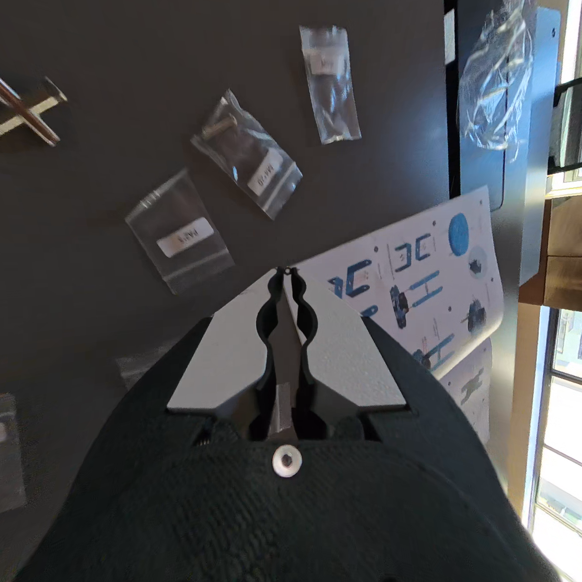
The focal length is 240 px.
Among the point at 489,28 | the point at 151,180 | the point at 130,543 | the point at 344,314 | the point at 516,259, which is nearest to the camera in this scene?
the point at 130,543

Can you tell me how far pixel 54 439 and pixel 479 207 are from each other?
16.12 inches

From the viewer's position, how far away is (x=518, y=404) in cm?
307.7

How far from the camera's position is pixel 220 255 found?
5.87 inches

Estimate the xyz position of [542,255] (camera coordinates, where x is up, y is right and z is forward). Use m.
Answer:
(0.309, 2.166, 2.103)

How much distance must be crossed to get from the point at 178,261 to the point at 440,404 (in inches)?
5.33

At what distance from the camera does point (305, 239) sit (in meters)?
0.177

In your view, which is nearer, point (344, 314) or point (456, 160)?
point (344, 314)

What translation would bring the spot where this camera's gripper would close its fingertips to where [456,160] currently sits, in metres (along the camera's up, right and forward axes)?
(0.122, 0.174, 0.101)

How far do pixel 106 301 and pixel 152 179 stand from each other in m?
0.067

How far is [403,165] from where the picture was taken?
212 mm

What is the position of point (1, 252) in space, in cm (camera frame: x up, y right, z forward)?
(1.6, -12.3, 10.4)

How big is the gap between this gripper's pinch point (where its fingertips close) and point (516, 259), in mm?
385

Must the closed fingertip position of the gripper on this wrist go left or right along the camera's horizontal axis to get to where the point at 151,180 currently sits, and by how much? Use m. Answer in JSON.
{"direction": "left", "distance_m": 0.070}

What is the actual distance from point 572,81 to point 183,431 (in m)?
2.311

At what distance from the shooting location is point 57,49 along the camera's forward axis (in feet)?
0.337

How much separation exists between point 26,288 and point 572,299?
10.319 ft

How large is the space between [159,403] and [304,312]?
0.193ft

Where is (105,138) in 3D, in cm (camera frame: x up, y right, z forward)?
(7.2, -8.7, 11.5)

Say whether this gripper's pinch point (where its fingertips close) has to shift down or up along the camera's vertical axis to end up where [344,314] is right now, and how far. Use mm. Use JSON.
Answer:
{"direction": "down", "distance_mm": 23}

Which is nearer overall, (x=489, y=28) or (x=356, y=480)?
(x=356, y=480)

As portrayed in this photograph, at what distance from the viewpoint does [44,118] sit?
105mm

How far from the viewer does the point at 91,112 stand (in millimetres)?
111

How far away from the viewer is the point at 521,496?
11.506ft

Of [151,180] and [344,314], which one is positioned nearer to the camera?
[344,314]

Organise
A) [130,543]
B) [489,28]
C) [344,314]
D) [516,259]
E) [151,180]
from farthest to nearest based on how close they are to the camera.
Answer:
[516,259] → [489,28] → [151,180] → [344,314] → [130,543]

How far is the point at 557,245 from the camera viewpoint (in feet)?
6.570
